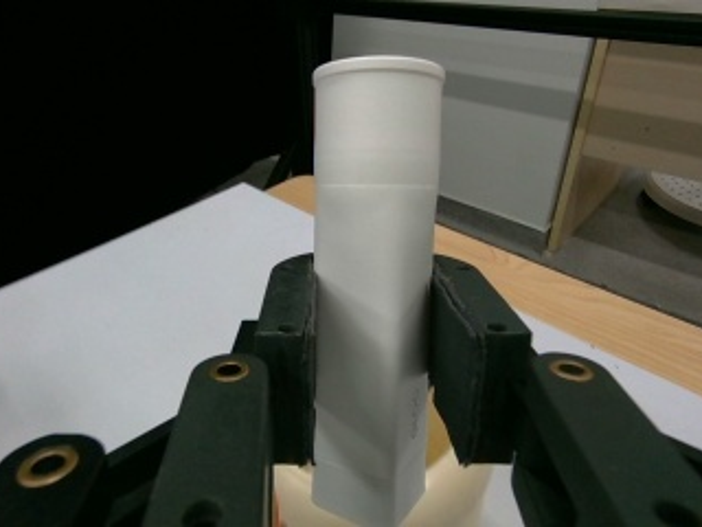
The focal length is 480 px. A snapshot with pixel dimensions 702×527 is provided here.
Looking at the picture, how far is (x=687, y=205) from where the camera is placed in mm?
1514

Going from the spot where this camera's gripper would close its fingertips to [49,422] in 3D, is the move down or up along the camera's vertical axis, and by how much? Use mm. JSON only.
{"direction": "down", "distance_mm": 95}

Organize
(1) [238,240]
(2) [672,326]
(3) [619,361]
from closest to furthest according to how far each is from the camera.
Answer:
1. (3) [619,361]
2. (2) [672,326]
3. (1) [238,240]

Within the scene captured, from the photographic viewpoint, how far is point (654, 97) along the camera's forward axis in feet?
3.830

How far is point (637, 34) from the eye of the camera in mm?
850

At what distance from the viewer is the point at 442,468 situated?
0.161 metres

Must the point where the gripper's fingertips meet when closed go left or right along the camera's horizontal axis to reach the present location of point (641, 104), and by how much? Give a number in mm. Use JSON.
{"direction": "right", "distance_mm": 703}

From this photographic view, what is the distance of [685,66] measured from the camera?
3.625 feet

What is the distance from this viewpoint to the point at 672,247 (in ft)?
4.982

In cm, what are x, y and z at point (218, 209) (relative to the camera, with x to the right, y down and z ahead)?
(-14.4, -5.8, 50.8)

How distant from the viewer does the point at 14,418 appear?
0.975 feet

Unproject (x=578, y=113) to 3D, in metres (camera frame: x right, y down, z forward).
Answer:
(0.590, -0.393, 1.269)

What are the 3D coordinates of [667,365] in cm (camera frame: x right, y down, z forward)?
(22.7, 7.3, 35.2)

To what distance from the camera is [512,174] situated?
4.761 ft

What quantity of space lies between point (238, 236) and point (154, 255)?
3.18 inches

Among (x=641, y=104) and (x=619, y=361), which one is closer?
(x=619, y=361)

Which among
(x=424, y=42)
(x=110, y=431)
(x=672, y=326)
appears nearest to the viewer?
(x=110, y=431)

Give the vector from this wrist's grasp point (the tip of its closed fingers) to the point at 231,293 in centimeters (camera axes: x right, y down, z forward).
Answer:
(-10.4, 1.8, 28.3)

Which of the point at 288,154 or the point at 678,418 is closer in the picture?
the point at 678,418

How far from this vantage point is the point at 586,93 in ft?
4.055

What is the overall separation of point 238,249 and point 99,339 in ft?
0.478

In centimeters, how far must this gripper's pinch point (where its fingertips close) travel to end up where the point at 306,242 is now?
34.8

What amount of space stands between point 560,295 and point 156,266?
358mm

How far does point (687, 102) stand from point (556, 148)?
0.987 ft

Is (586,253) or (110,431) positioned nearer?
(110,431)

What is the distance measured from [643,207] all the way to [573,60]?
2.515ft

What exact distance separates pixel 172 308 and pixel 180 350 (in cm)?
5.1
